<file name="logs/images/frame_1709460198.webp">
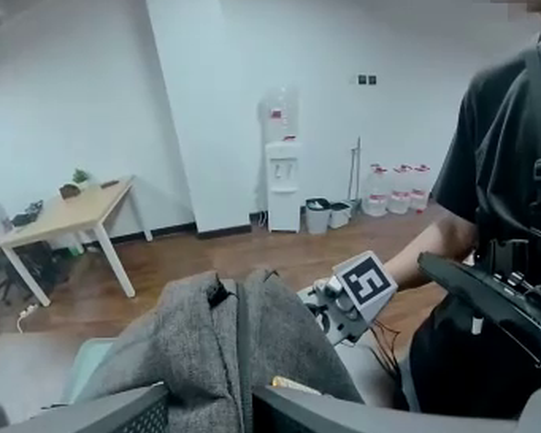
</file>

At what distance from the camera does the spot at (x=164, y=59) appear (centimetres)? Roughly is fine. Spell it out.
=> one hundred sixty-three centimetres
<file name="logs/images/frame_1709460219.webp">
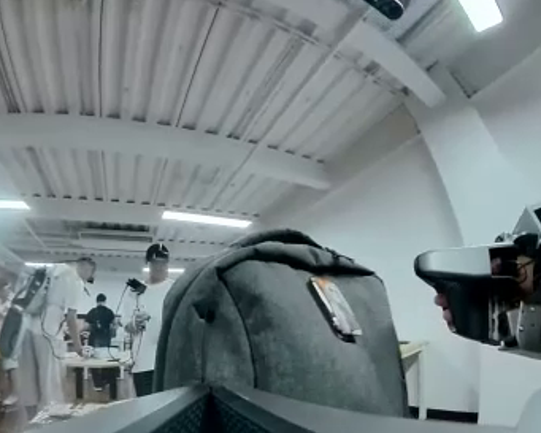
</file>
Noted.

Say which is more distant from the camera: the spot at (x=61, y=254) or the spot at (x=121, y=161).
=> the spot at (x=61, y=254)
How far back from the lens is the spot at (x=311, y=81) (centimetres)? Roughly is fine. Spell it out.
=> two hundred two centimetres
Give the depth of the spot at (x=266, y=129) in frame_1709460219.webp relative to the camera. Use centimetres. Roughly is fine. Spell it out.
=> two hundred fifty-eight centimetres
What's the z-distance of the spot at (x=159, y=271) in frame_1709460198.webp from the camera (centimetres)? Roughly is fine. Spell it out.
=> one hundred eighty-nine centimetres
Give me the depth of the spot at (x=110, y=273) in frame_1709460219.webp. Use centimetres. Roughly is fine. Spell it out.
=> three hundred ninety-nine centimetres
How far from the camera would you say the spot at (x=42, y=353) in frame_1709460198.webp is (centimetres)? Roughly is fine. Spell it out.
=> forty-one centimetres
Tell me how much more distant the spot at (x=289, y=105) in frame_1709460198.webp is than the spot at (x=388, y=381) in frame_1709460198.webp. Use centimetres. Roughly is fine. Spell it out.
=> one hundred fifty-three centimetres
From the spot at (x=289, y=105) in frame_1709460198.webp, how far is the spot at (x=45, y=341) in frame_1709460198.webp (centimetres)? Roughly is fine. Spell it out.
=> two hundred thirteen centimetres
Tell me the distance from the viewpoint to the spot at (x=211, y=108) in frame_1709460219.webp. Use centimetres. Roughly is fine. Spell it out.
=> two hundred nineteen centimetres
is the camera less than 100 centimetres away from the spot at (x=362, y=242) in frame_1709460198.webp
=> no
